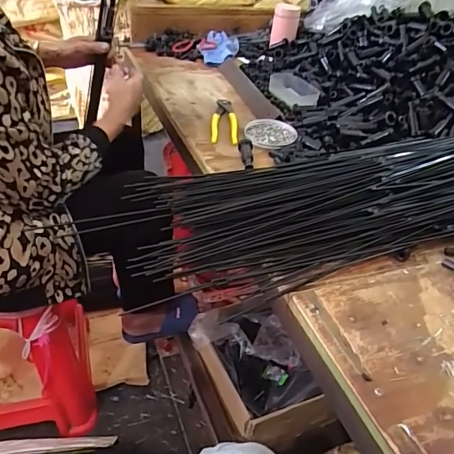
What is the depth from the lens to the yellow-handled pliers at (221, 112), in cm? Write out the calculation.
Opposite edges: (217, 100), (217, 142)
Actual size parallel to the image plane ≈ 7.6 cm
Size in the image = 142 - 100 = 42 px
Focal length ≈ 450 px
Distance = focal length · actual size / size in the image = 450 · 7.6 / 42 = 81.4 cm
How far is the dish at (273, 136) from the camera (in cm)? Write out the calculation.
Opposite edges: (244, 131), (297, 137)
Actual size parallel to the image plane ≈ 9.5 cm
Size in the image = √((297 - 244)² + (137 - 131)²) = 53 px
Distance = focal length · actual size / size in the image = 450 · 9.5 / 53 = 80.7 cm
